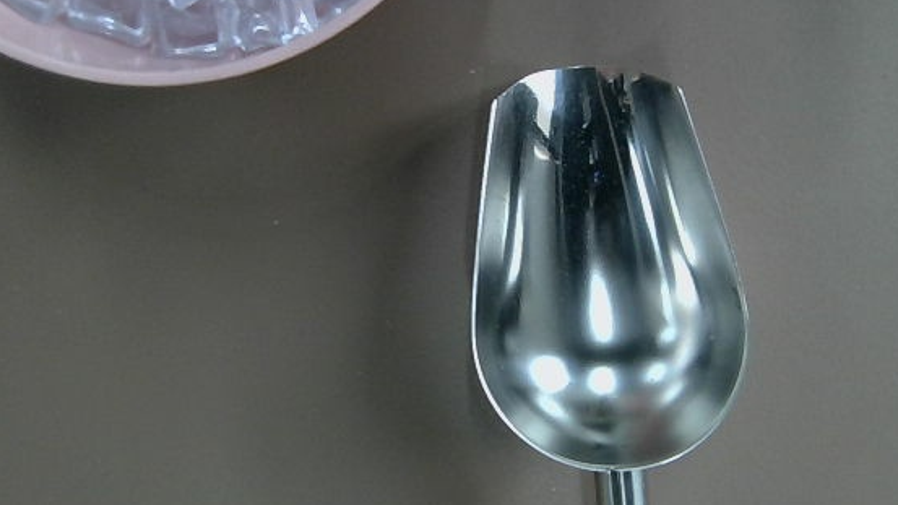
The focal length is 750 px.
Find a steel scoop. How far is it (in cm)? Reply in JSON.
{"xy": [608, 293], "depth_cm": 28.2}
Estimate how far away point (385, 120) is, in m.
0.299
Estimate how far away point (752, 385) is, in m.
0.309
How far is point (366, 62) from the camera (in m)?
0.296
